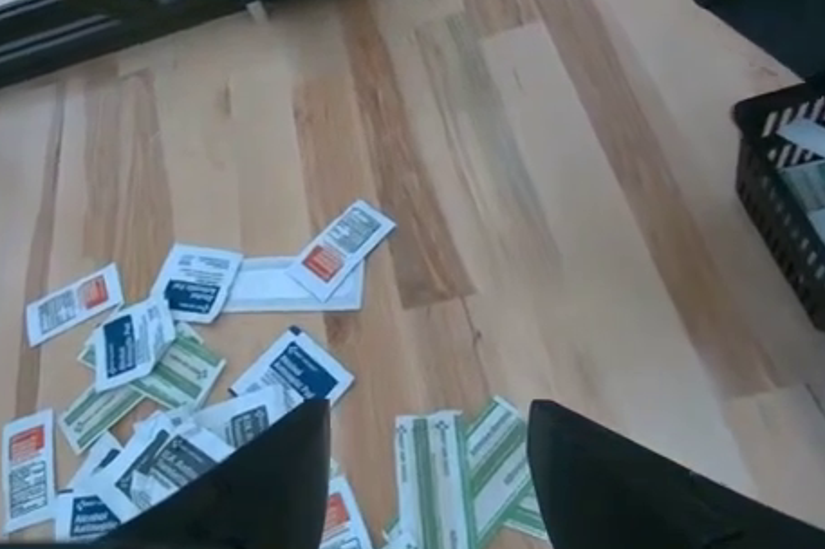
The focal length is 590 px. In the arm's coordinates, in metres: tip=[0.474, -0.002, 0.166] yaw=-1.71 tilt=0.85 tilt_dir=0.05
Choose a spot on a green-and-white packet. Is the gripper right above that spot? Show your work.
Green-and-white packet: pixel (435, 501)
Spot straight below the gripper: (480, 537)
Error right in the image: about -0.019 m
Error up in the image: about 0.016 m
Image right, in the arm's axes = (cos(yaw), sin(yaw)) = (cos(-1.71), sin(-1.71)) = (-0.139, -0.990)
Image up, in the arm's axes = (-sin(yaw), cos(yaw)) = (0.990, -0.139)
Move = error right * image right + error up * image up = -0.019 * (-0.139, -0.990) + 0.016 * (0.990, -0.139) = (0.018, 0.017) m
Goal = tip + move = (0.474, -0.002) + (0.018, 0.017) = (0.492, 0.015) m
Length of the move = sqrt(0.018^2 + 0.017^2) = 0.025 m
Lined up (within 0.02 m)? 0.025 >= 0.02, so no
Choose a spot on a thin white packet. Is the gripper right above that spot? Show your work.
Thin white packet: pixel (360, 228)
Spot straight below the gripper: (480, 537)
Error right in the image: about -0.055 m
Error up in the image: about 0.171 m
Image right, in the arm's axes = (cos(yaw), sin(yaw)) = (cos(-1.71), sin(-1.71)) = (-0.139, -0.990)
Image up, in the arm's axes = (-sin(yaw), cos(yaw)) = (0.990, -0.139)
Move = error right * image right + error up * image up = -0.055 * (-0.139, -0.990) + 0.171 * (0.990, -0.139) = (0.177, 0.031) m
Goal = tip + move = (0.474, -0.002) + (0.177, 0.031) = (0.651, 0.029) m
Length of the move = sqrt(0.177^2 + 0.031^2) = 0.180 m
Lined up (within 0.02 m)? 0.180 >= 0.02, so no
